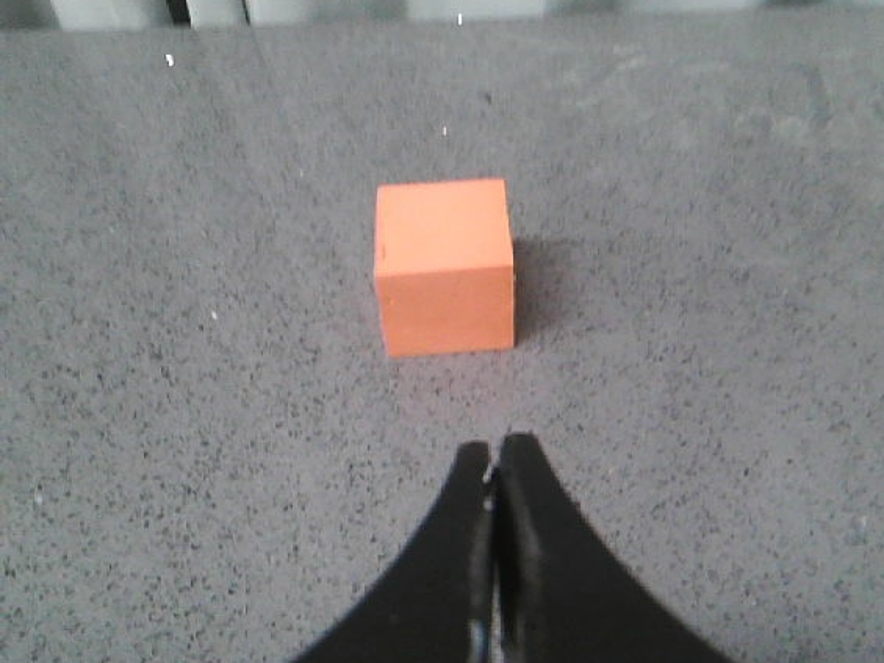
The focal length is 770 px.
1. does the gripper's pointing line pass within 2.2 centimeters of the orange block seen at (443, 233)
nope
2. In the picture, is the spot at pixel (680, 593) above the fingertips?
nope
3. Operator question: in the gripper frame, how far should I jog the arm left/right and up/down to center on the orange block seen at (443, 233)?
left: 2.8 centimeters / down: 2.7 centimeters
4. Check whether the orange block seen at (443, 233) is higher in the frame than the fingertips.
yep
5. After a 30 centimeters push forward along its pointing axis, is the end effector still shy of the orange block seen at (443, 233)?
nope
